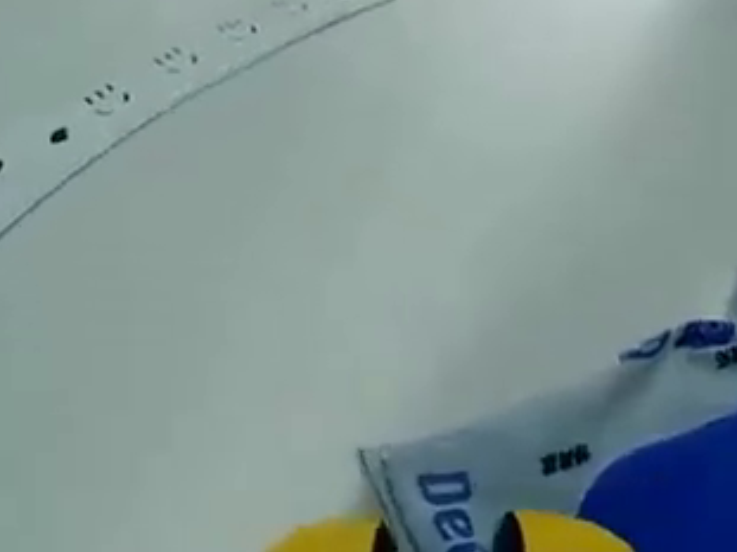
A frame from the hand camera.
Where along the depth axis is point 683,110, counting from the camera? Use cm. 30.6 cm
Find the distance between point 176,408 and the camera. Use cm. 13.7 cm
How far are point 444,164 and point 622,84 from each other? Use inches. 7.5 in
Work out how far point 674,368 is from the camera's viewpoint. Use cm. 14.0 cm
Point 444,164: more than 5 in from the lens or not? Yep
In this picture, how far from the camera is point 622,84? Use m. 0.303 m
